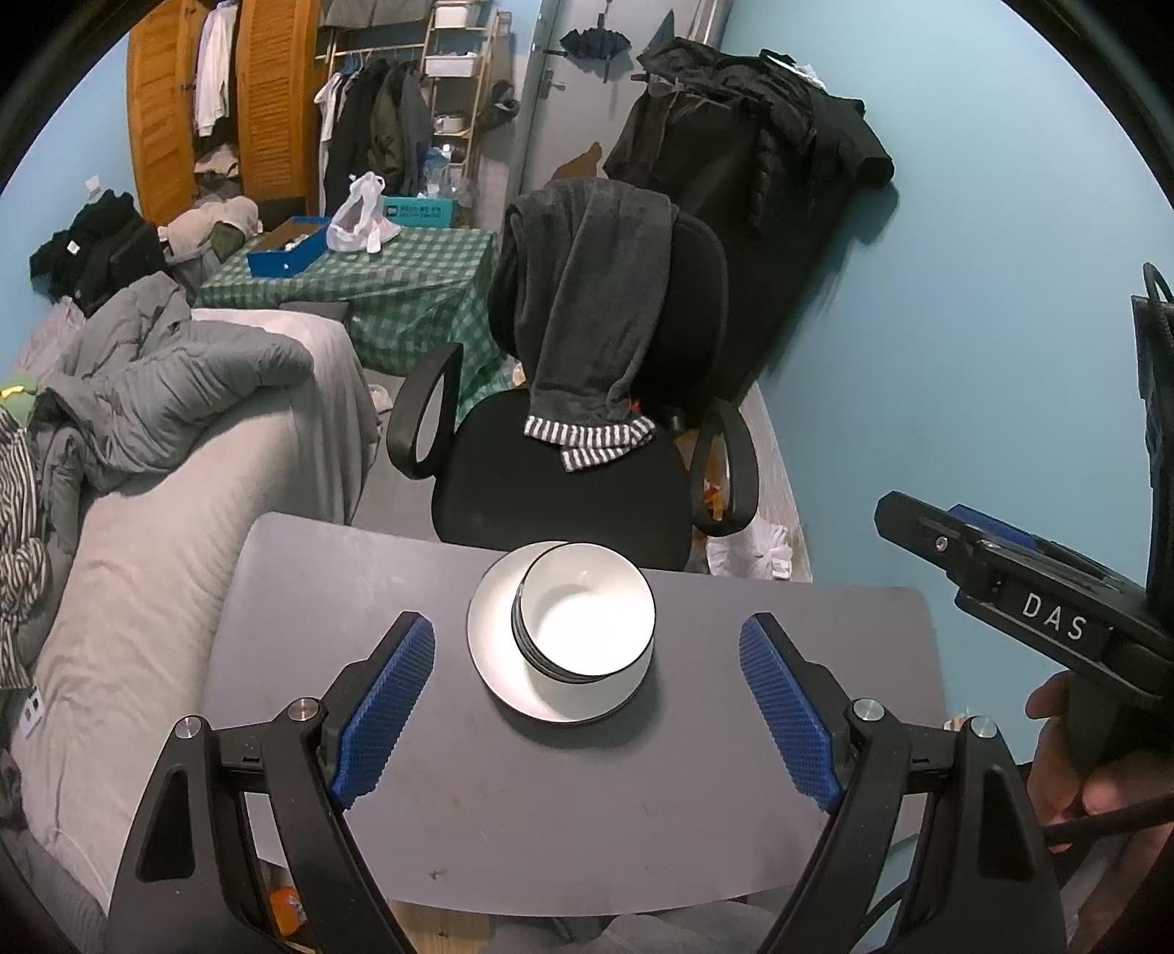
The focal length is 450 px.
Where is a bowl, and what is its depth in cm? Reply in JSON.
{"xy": [585, 610], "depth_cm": 35.3}
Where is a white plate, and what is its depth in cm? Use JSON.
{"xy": [548, 700], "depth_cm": 36.5}
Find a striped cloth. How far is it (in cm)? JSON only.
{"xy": [585, 445], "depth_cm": 87.7}
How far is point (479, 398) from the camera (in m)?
1.473
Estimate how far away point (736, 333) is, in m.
1.098
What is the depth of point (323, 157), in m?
1.337
